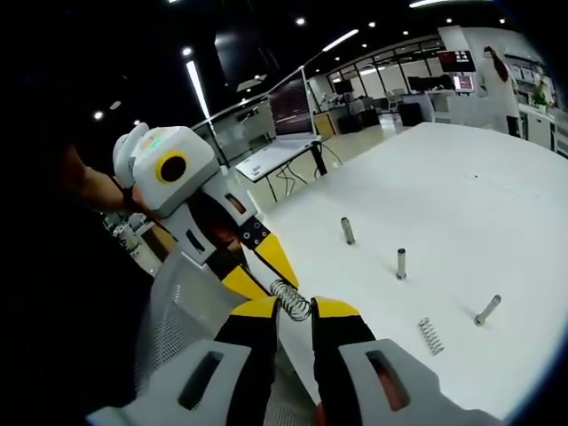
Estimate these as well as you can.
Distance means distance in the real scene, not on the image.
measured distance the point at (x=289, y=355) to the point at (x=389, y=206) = 14 in
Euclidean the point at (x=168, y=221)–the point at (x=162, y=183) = 2 in
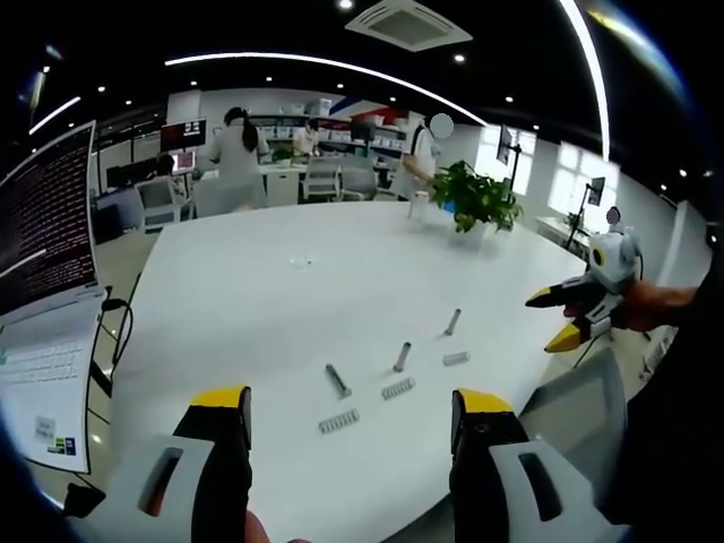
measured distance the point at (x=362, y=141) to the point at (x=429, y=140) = 155 in
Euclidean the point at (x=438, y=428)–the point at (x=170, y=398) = 16 in
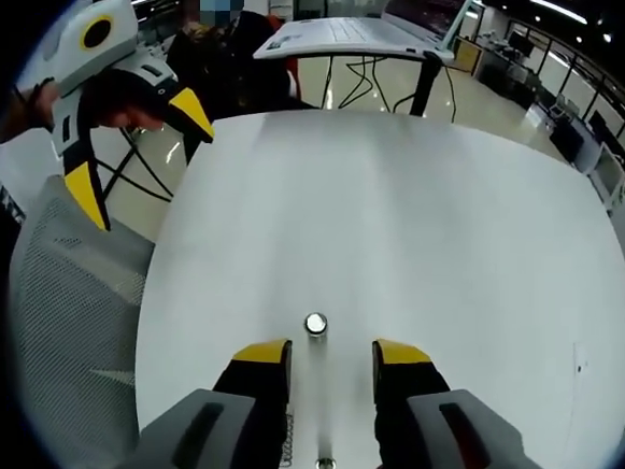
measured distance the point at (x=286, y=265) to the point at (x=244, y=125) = 11 in
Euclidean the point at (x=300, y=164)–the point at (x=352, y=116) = 6 in
